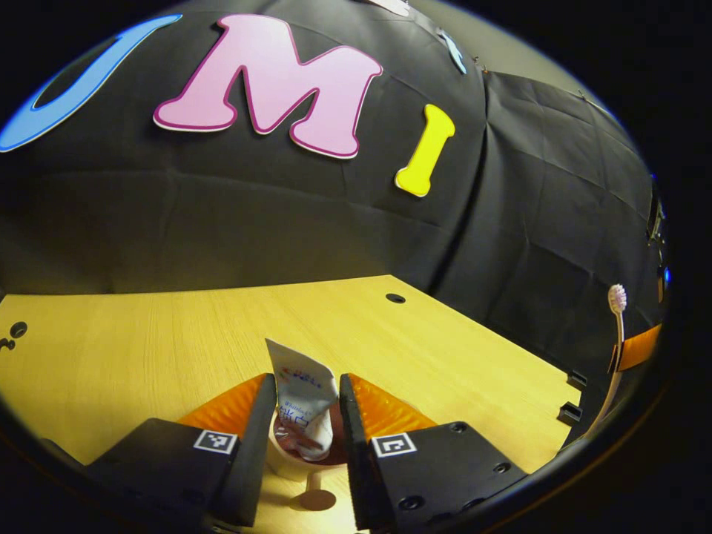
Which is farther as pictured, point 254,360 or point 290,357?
point 254,360

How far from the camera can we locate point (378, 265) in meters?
0.674

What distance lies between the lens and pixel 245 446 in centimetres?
5.7

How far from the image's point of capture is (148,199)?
0.773 feet

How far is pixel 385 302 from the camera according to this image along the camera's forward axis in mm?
561

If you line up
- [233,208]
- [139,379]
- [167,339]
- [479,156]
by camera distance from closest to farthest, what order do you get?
[139,379]
[167,339]
[233,208]
[479,156]

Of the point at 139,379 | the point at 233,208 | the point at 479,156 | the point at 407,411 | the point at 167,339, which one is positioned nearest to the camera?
the point at 407,411

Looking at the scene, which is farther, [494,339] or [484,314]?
[484,314]

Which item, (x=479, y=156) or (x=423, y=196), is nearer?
(x=423, y=196)

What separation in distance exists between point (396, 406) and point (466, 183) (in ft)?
2.883

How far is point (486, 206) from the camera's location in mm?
797

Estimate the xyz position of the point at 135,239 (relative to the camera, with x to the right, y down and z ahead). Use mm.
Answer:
(-338, -55, 249)

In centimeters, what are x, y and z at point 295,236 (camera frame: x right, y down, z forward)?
(-11.7, -6.9, 45.0)

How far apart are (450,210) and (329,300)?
1.846 ft

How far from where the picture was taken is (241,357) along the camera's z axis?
0.267 metres

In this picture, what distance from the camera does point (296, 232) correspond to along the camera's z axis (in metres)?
0.447

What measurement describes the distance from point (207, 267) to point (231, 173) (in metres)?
0.195

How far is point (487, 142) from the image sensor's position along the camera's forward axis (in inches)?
28.62

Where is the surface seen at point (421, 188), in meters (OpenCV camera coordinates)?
(0.189, -0.245, 0.611)

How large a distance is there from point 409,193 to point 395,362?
46.2 centimetres

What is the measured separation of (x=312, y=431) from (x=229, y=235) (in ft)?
1.200

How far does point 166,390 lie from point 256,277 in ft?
1.026

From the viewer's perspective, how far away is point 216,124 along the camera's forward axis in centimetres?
24.0
